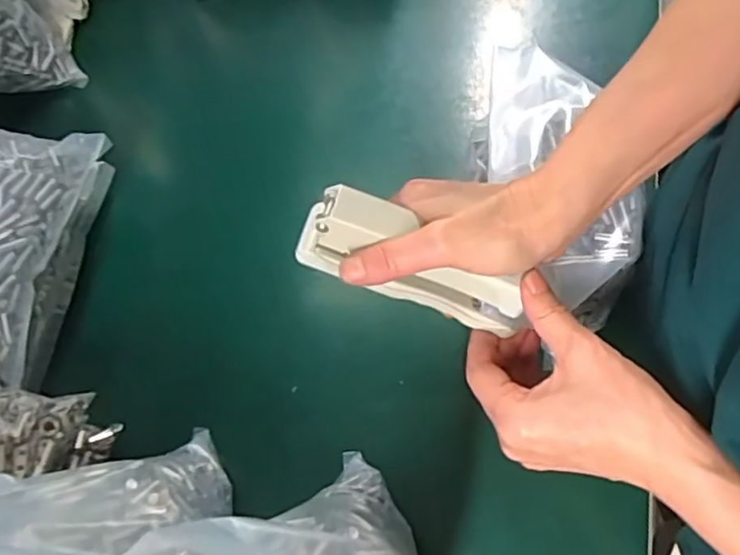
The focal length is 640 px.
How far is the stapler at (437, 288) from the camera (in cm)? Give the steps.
Edges: (299, 236), (527, 320)
Actual span ~ 12.2 cm
Span in pixels = sqrt((527 - 299)**2 + (320 - 236)**2) = 243 px
Depth = focal length * actual span / span in pixels = 640 * 12.2 / 243 = 32.1 cm
